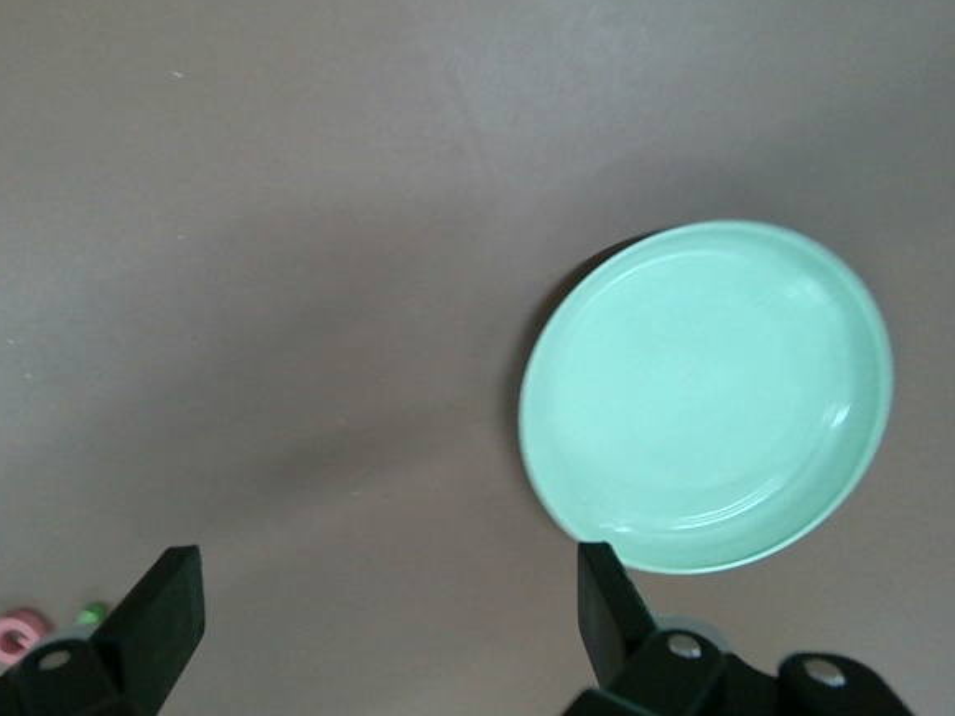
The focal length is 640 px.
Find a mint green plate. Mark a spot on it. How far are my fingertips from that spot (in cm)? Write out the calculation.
Where the fingertips would meet: at (389, 555), depth ≈ 16.4 cm
Mint green plate: at (703, 399), depth ≈ 36.1 cm
Forward = object depth − fingertip depth = 36.1 − 16.4 = 19.7 cm
Right of the fingertips ≈ 16.5 cm
Down from the fingertips ≈ -1.7 cm
Straight-line distance = √(forward² + right² + down²) = √(19.7² + 16.5² + (-1.7)²) = 25.8 cm
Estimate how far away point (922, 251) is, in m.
0.347
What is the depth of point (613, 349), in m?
0.352
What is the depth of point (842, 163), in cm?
33.5
